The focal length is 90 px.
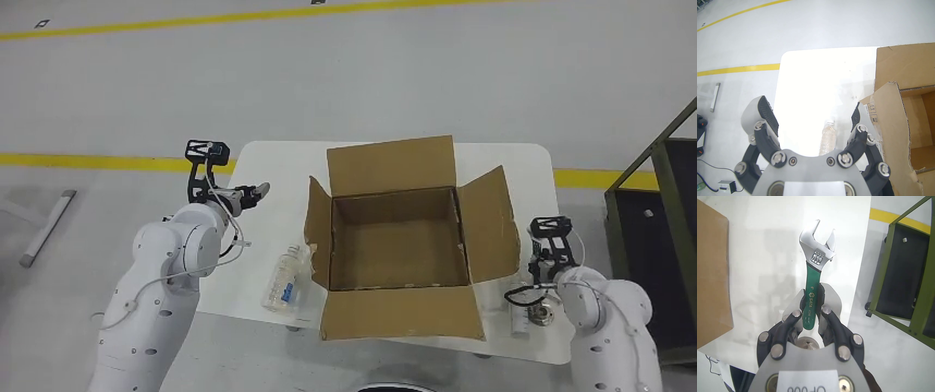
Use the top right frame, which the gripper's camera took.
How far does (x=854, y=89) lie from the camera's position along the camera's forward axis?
0.430 meters

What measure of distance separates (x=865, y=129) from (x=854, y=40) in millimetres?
1425

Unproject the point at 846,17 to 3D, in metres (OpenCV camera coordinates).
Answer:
(0.507, -1.208, 1.236)

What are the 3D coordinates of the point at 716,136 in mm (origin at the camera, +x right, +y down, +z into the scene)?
(-1415, 559, 1187)

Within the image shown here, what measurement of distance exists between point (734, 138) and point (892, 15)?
287.4 centimetres

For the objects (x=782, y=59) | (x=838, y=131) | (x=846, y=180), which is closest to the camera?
(x=846, y=180)

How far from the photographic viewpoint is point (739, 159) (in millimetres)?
1078

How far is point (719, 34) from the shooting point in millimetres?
1643

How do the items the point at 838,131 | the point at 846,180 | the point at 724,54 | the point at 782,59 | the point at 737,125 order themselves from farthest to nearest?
the point at 724,54, the point at 737,125, the point at 782,59, the point at 838,131, the point at 846,180

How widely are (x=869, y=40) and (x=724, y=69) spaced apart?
2.256 metres

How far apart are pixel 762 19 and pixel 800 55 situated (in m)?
1.774

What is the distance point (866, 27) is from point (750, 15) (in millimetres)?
2123

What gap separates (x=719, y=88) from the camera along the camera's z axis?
1341 mm

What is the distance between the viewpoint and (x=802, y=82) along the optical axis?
481mm

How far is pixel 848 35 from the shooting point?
1170mm

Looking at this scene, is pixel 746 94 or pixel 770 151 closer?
pixel 770 151

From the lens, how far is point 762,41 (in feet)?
4.552

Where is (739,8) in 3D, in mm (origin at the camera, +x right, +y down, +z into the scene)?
(-1655, -2052, 1736)

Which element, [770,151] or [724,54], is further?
[724,54]

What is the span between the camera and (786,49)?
1.282 metres

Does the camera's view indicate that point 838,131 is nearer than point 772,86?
Yes

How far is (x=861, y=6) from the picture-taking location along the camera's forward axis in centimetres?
124.5

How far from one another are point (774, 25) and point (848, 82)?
67.64 inches
